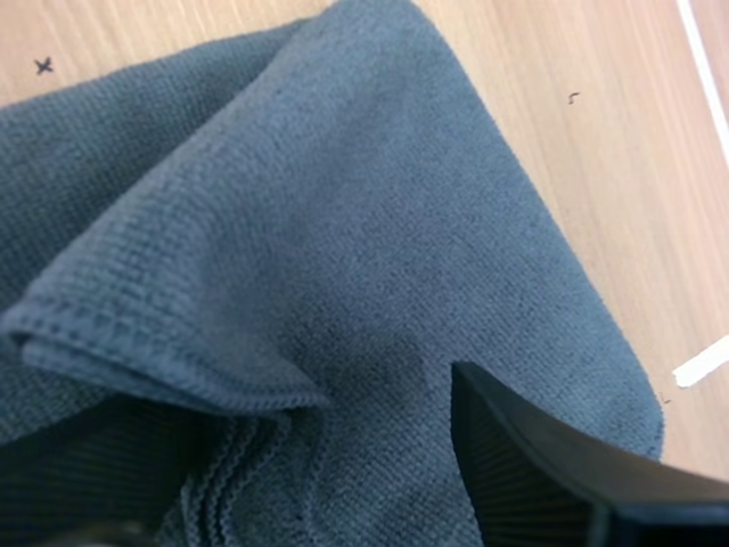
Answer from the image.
Query: Say how far the spot at (657,252) is from the spot at (296,252).
(A) 45.1 cm
(B) 20.7 cm
Result: (B)
Query: If you measured from the camera, would the spot at (572,94) or the spot at (150,298) be closer?
(A) the spot at (572,94)
(B) the spot at (150,298)
Result: (B)
Query: Which one's nearer, the spot at (401,90) or the spot at (107,324)?
(A) the spot at (401,90)
(B) the spot at (107,324)
Result: (B)
Query: How much further away from here is the spot at (657,252) than the spot at (296,252)?
(A) 8.2 cm
(B) 11.9 cm
Result: (B)
Query: How far is the spot at (572,94) located from the spot at (107,324)?
(A) 32.0 cm
(B) 22.4 cm
(C) 15.8 cm
(D) 45.5 cm
Result: (B)
Query: Report the depth value at the spot at (47,481).
(A) 12.7 cm
(B) 3.3 cm
(C) 1.7 cm
(D) 6.4 cm
Result: (D)
Query: Estimate the distance that separates the spot at (47,481) and the spot at (401,90).
(A) 12.3 cm
(B) 6.0 cm
Result: (A)
